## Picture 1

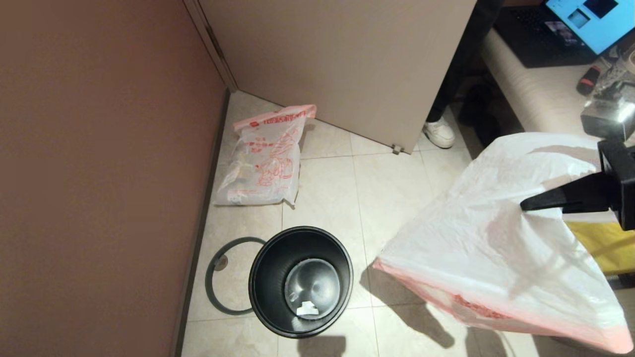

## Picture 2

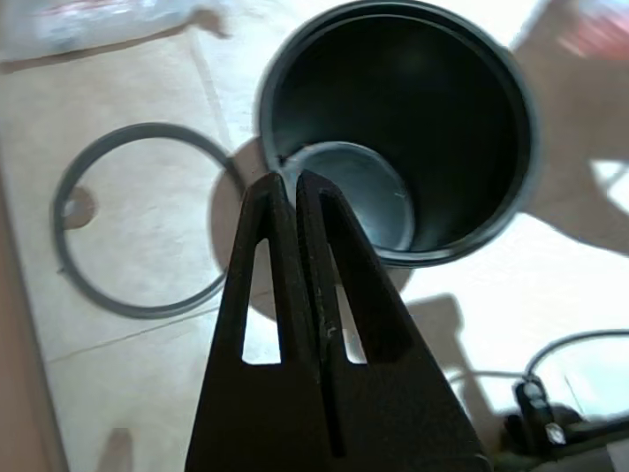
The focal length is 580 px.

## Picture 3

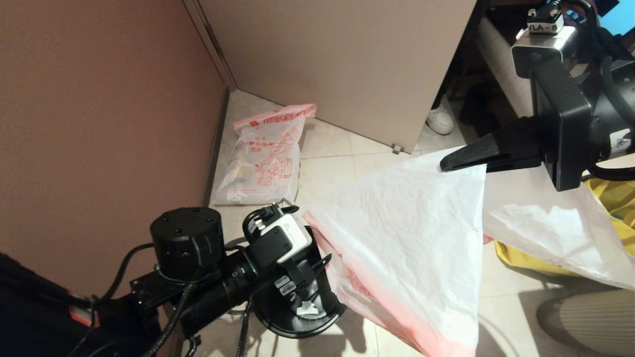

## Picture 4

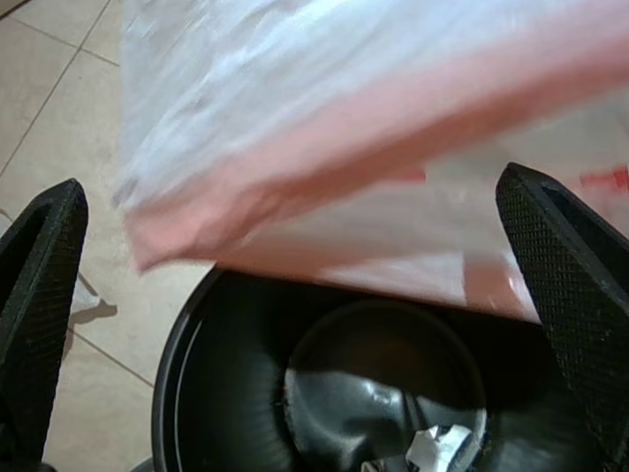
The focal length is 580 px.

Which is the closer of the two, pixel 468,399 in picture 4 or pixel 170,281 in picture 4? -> It looks like pixel 468,399 in picture 4 is nearer.
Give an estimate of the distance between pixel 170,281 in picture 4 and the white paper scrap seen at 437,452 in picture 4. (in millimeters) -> Around 342 mm, point to point.
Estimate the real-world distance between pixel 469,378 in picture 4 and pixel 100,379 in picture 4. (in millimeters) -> Straight line: 414 mm.
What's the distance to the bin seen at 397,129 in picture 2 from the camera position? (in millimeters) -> It's about 742 mm away.
